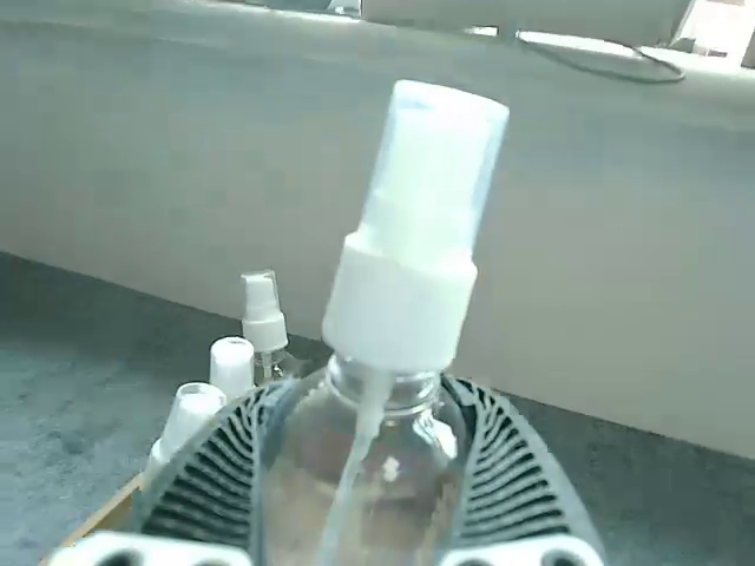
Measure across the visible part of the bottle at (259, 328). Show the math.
Real span ~ 2.1 cm
Opposite edges: (244, 332), (285, 322)
Span in pixels = sqrt((285 - 244)**2 + (332 - 322)**2) = 42 px
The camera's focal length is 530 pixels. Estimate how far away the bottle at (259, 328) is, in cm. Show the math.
Depth = focal length * real span / span in pixels = 530 * 2.1 / 42 = 26.5 cm
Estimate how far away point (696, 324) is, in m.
0.366
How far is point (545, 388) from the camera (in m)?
0.424
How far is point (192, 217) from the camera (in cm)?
46.7
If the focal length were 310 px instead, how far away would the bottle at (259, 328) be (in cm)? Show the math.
Depth = focal length * real span / span in pixels = 310 * 2.1 / 42 = 15.5 cm
